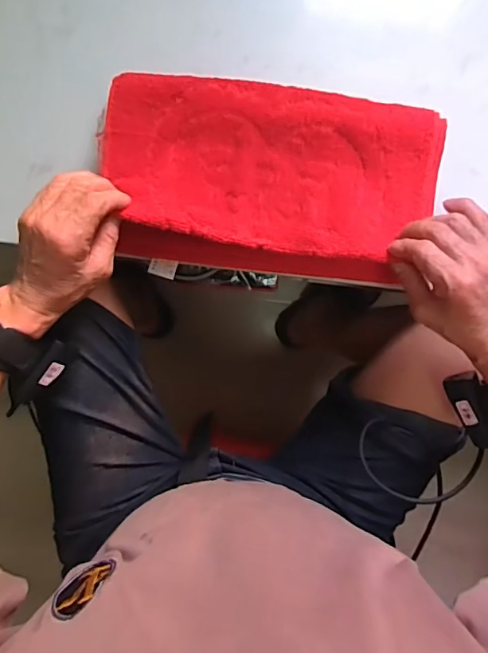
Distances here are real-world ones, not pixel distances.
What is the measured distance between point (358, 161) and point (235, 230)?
0.464 feet

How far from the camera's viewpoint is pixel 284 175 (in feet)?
1.545

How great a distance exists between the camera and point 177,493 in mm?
437

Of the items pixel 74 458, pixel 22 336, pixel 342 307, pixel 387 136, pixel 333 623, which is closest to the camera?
pixel 333 623

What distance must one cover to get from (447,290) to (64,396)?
0.390 m

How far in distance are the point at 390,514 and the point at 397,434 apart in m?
0.100

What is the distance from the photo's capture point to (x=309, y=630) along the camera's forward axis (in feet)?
0.875

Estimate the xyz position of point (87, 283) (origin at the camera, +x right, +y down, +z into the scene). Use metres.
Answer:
(-0.139, -0.038, 0.412)

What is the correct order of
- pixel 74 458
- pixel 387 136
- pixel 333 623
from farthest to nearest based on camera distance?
pixel 74 458 > pixel 387 136 > pixel 333 623

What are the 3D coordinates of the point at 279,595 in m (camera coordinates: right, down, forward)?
(0.022, 0.168, 0.292)

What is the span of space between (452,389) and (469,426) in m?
0.037

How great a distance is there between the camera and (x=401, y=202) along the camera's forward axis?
0.456 metres

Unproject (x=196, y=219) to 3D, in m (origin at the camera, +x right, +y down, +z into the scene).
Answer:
(-0.046, -0.103, 0.448)

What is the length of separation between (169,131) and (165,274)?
0.145m

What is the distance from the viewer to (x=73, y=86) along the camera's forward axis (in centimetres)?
49.4

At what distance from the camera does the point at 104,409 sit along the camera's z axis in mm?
504

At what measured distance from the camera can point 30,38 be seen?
48.4 centimetres

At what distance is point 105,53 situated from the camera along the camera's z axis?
19.29 inches

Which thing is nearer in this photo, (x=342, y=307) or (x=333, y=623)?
(x=333, y=623)

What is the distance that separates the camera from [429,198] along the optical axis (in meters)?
0.461

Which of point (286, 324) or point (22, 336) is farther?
point (286, 324)

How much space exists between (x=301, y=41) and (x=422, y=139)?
0.562ft
